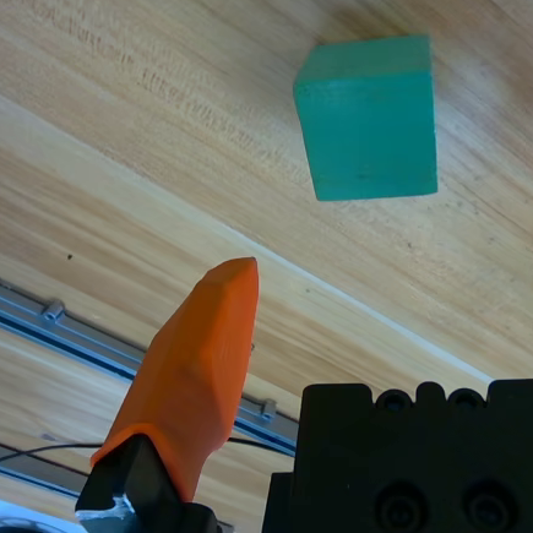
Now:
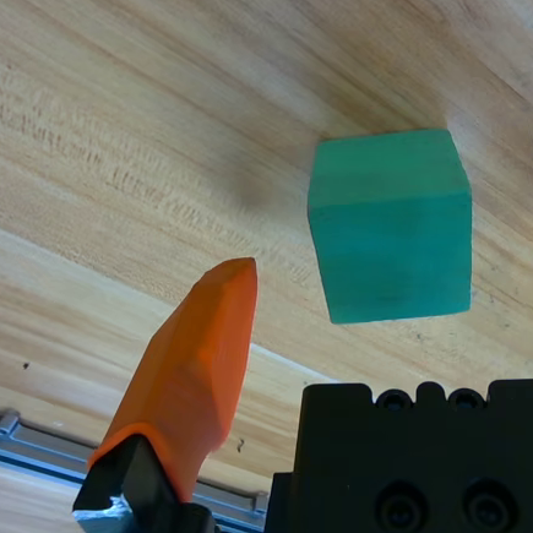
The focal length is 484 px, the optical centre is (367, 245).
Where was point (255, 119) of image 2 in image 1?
[261, 24]
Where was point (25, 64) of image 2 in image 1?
out of view
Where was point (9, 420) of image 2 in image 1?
[55, 309]
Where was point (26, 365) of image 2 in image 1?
[69, 257]
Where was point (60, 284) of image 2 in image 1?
[98, 179]
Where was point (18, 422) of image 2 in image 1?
[63, 311]
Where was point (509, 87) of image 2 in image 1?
out of view
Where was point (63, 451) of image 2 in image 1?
[99, 341]
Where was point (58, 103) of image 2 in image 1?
[98, 7]
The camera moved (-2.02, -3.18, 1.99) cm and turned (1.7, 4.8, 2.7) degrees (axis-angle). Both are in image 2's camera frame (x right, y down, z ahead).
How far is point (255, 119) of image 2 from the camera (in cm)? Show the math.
Match in image 1: (261, 24)
Lens distortion: small
With the camera's turn undone = (261, 24) rotated by (-1.7, -4.8, -2.7) degrees = (209, 43)
Parallax in y = 43 − 119 = -76 px
Pixels from centre = 43 − 245 = -202 px
Depth = (focal length × move down − pixels from centre × move ahead) ÷ parallax = (484 × (-3.18) − (-202) × 1.99) ÷ (-76) = (-1539.12 − (-401.98)) ÷ (-76) = -1137.14 ÷ (-76) = 15.0 cm
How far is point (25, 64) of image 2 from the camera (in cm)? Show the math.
Match in image 1: out of view, so can't triangulate
Estimated depth ≈ 13.4 cm
